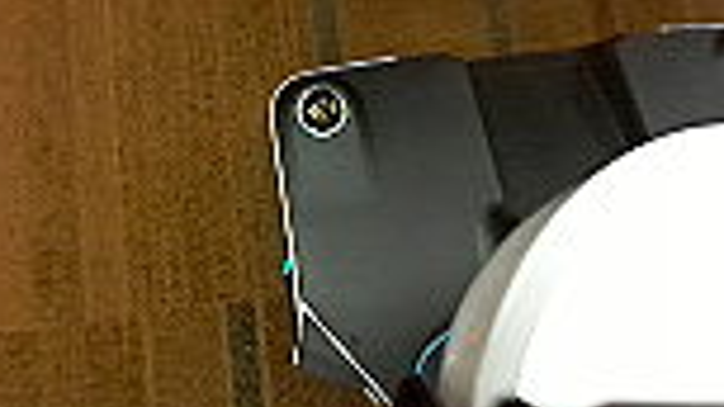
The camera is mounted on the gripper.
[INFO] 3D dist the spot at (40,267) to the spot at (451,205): 64.1 cm
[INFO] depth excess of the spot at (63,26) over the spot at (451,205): 28.0 cm
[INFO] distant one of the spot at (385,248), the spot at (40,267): the spot at (40,267)
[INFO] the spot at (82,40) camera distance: 72.4 cm
